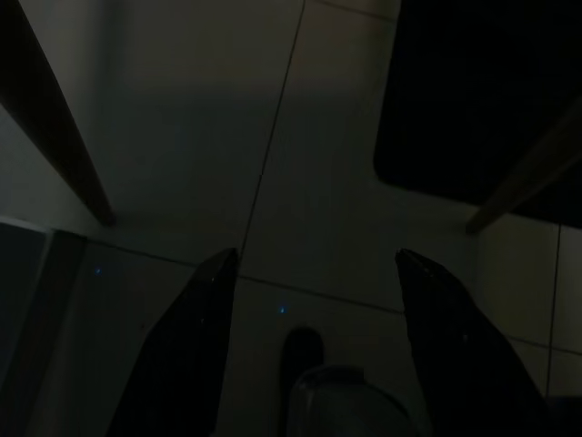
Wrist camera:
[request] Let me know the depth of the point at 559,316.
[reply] 67.0 cm.
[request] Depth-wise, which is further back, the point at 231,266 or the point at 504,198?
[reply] The point at 504,198.
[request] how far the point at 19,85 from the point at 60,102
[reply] 5.5 cm.
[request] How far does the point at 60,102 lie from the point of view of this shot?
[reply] 34.8 cm.
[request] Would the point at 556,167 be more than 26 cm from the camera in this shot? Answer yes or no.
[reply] Yes.
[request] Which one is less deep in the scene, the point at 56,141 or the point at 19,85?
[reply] The point at 19,85.
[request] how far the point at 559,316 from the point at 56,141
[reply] 83.9 cm.
